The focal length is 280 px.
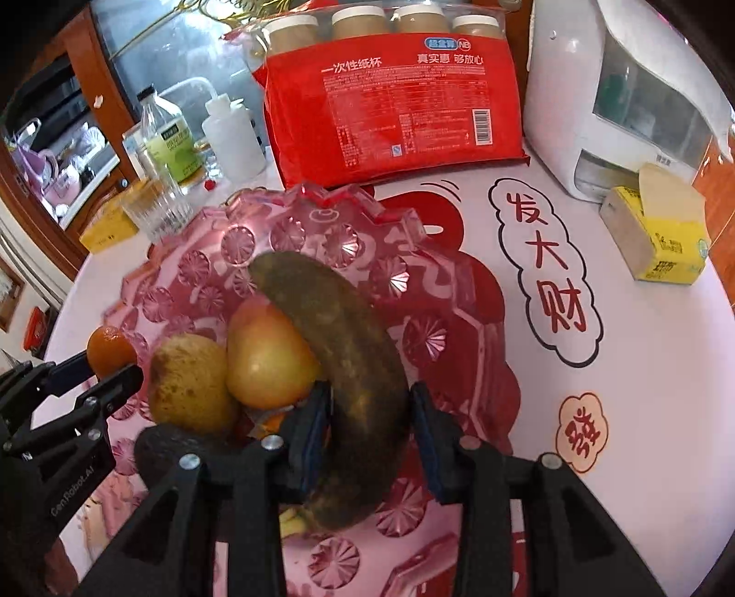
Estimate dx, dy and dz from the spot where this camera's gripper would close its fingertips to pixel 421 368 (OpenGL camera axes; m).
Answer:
(0.026, 0.010, -0.010)

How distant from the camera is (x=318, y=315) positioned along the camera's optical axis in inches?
4.27

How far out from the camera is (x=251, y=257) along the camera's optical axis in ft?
0.654

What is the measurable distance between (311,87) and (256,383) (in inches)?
9.49

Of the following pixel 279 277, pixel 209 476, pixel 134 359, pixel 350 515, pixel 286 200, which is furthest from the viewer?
pixel 286 200

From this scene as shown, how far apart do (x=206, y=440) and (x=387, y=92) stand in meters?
0.295

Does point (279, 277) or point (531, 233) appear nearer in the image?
point (279, 277)

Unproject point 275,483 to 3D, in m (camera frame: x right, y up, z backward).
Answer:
(-0.026, -0.046, -0.065)

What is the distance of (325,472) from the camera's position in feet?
0.298

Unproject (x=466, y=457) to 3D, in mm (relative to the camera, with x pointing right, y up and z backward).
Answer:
(28, -40, -70)

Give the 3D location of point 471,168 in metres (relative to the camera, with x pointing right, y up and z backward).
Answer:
(0.120, 0.173, -0.282)

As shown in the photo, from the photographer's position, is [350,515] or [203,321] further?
[203,321]

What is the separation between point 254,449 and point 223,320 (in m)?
0.162

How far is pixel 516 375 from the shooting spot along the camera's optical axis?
0.548ft

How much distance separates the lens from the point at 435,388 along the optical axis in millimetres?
129

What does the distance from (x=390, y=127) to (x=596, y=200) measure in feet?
0.828

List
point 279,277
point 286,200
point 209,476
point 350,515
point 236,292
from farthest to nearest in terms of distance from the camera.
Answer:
point 236,292
point 286,200
point 279,277
point 350,515
point 209,476

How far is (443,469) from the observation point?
6.9cm

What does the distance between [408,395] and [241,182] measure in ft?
1.185

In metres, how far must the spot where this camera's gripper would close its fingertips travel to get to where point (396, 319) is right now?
0.046

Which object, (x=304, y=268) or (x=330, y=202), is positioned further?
(x=330, y=202)

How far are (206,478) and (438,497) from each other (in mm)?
66

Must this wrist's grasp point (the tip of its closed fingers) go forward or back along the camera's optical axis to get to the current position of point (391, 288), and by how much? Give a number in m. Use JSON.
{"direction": "forward", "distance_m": 0.032}

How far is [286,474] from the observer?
68 millimetres

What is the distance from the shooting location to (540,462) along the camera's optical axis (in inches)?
2.49

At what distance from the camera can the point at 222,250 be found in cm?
19.6

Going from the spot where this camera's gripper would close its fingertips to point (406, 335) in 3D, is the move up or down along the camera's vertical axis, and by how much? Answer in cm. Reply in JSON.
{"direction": "up", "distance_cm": 2.6}
